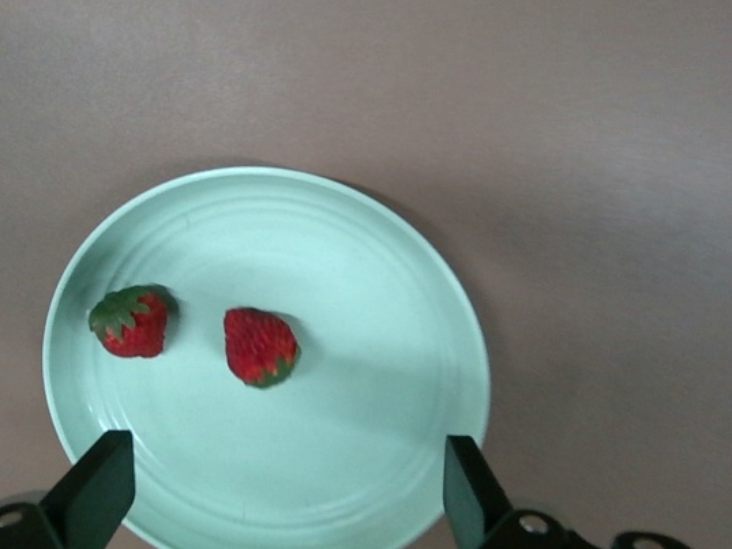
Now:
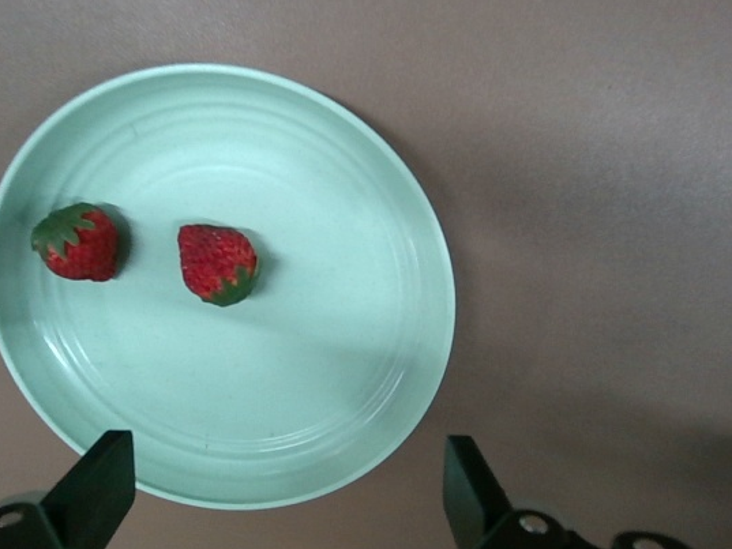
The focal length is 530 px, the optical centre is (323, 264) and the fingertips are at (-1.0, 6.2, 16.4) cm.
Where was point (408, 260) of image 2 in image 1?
[442, 341]
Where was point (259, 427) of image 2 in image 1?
[295, 497]
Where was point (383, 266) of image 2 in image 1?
[418, 346]
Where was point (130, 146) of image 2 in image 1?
[182, 233]
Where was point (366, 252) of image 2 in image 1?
[401, 334]
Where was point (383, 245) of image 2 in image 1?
[418, 327]
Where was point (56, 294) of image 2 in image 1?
[107, 368]
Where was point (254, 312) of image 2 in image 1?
[293, 391]
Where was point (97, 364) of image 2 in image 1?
[141, 434]
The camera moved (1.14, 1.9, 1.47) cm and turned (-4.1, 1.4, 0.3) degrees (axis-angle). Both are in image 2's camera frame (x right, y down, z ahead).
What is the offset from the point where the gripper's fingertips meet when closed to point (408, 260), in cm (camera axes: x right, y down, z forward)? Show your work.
Same point in image 1: (442, 341)
Lens distortion: small
Without the rotation = (442, 341) rotated by (4.1, -1.4, -0.3) degrees = (428, 302)
Shift in y = 302 - 260 = 42 px
Pixels from centre = 302 - 264 = 38 px
Depth = (focal length * move down - pixels from centre * move ahead) / shift = (530 * 1.9 - 38 * 1.47) / 42 = (1007 - 55.86) / 42 = 951.14 / 42 = 22.6 cm
Right of the camera = (x - centre x) * depth / focal length = (408 - 323) * 22.6 / 530 = 3.6 cm
Down from the camera = (y - centre y) * depth / focal length = (260 - 264) * 22.6 / 530 = -0.2 cm
From the fingertips = (right, down, depth) - fingertips = (3.6, -0.2, 22.6) - (-1.0, 6.2, 16.4) = (4.6, -6.4, 6.2) cm
Between the fingers? no
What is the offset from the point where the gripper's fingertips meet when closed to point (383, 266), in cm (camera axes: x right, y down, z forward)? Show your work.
Same point in image 1: (418, 346)
Lens distortion: small
Without the rotation = (418, 346) rotated by (4.1, -1.4, -0.3) degrees = (404, 307)
Shift in y = 307 - 266 = 41 px
Pixels from centre = 307 - 264 = 43 px
Depth = (focal length * move down - pixels from centre * move ahead) / shift = (530 * 1.9 - 43 * 1.47) / 41 = (1007 - 63.21) / 41 = 943.79 / 41 = 23.0 cm
Right of the camera = (x - centre x) * depth / focal length = (383 - 323) * 23.0 / 530 = 2.6 cm
Down from the camera = (y - centre y) * depth / focal length = (266 - 264) * 23.0 / 530 = 0.1 cm
From the fingertips = (right, down, depth) - fingertips = (2.6, 0.1, 23.0) - (-1.0, 6.2, 16.4) = (3.6, -6.1, 6.6) cm
Between the fingers? no
